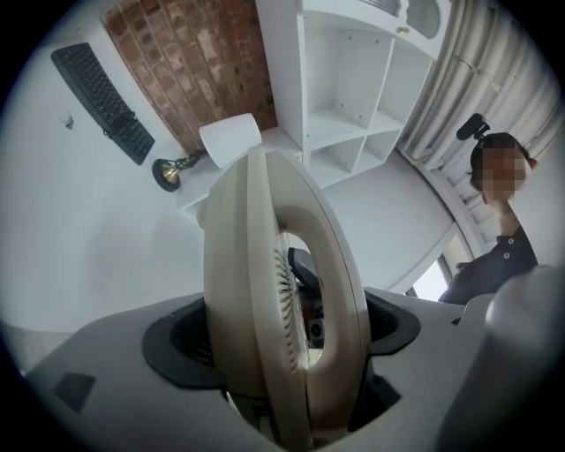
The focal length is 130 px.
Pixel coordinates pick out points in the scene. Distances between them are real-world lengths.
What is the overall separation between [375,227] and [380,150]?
571 millimetres

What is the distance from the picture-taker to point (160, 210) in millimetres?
327

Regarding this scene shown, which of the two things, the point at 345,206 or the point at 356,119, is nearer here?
the point at 356,119

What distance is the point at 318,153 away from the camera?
795 millimetres

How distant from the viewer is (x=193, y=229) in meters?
0.480

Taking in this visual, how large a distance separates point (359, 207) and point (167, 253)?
1214mm

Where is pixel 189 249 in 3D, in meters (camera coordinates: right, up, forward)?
(-0.338, -0.081, 0.412)

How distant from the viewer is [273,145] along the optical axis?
481 millimetres

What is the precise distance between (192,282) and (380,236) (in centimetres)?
118.6

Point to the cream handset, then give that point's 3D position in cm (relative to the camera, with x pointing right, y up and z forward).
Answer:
(255,290), at (-1.3, -2.9, 5.5)

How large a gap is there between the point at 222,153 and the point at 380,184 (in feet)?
4.305

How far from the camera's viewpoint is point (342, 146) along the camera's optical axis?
2.166 ft

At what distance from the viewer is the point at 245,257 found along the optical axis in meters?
0.063

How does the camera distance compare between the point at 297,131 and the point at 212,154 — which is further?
the point at 297,131

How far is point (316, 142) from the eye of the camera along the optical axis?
17.40 inches

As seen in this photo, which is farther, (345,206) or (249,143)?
(345,206)

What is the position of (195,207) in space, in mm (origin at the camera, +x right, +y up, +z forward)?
(-388, 85, 516)

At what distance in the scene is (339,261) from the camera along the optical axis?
6.3 cm
